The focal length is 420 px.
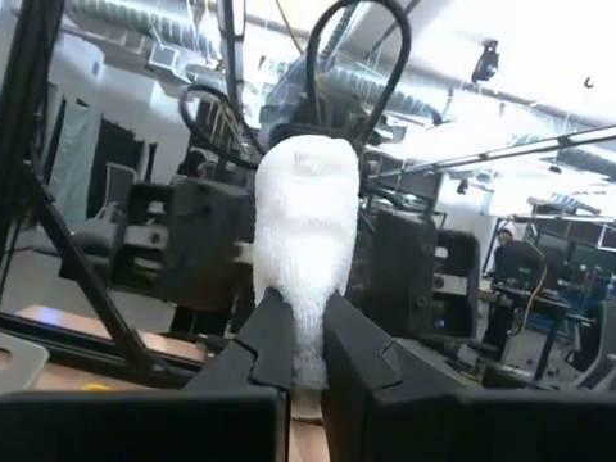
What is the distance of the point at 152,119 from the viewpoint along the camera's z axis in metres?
4.404

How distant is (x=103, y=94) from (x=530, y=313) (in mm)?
4851

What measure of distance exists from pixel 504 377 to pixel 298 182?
4.207 metres

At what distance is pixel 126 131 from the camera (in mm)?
4353

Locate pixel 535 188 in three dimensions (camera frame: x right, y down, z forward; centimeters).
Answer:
(240.3, -45.6, 464.7)

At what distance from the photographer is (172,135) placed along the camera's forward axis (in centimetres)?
445.3

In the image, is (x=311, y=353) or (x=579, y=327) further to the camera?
(x=579, y=327)

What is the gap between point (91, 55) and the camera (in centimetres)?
424.5

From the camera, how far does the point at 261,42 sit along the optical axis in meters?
3.794

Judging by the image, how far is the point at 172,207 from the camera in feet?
0.607

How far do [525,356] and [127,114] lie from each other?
4.671 meters

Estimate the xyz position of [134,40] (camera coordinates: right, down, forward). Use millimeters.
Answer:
(-1888, -2071, 4319)

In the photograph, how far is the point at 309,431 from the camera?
1.732 feet

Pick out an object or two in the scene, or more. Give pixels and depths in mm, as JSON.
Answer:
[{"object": "tube", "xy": [303, 231], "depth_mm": 105}]

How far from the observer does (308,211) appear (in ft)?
0.354

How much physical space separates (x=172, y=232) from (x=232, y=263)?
0.104 feet

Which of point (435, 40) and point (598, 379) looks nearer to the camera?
point (598, 379)

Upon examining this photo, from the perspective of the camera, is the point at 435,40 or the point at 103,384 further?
the point at 435,40
